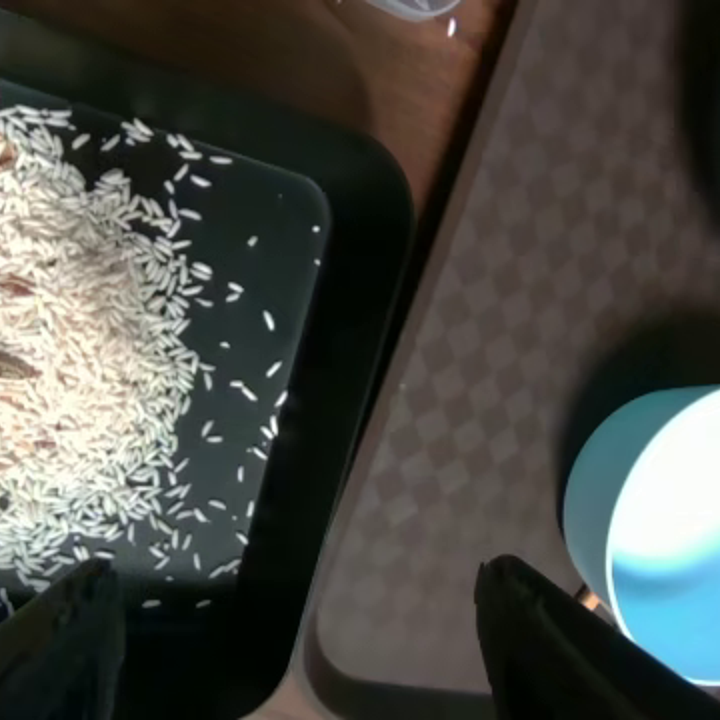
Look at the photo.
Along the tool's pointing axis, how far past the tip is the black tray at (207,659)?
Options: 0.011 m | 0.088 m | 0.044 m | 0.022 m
0.088 m
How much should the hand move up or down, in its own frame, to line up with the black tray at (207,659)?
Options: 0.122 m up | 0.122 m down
0.122 m down
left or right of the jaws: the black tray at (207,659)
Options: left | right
left
